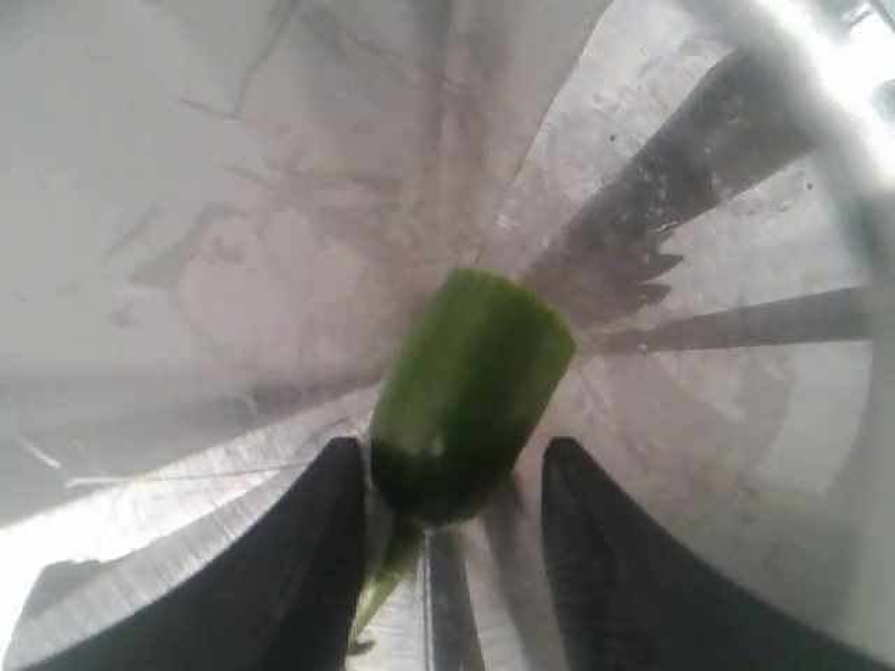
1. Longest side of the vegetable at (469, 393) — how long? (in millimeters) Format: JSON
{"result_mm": 44}
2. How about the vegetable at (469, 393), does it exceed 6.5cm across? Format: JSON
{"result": false}
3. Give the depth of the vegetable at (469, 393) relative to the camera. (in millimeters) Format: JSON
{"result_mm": 114}
